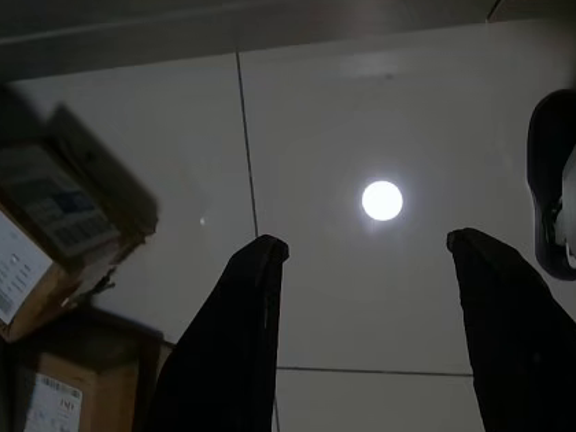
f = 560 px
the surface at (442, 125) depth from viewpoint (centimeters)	59.9
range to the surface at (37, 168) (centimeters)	66.6
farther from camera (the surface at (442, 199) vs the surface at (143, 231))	surface at (143, 231)
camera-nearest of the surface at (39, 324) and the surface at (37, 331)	surface at (39, 324)
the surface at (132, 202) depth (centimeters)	74.6
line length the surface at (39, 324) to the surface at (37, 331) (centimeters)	11.4
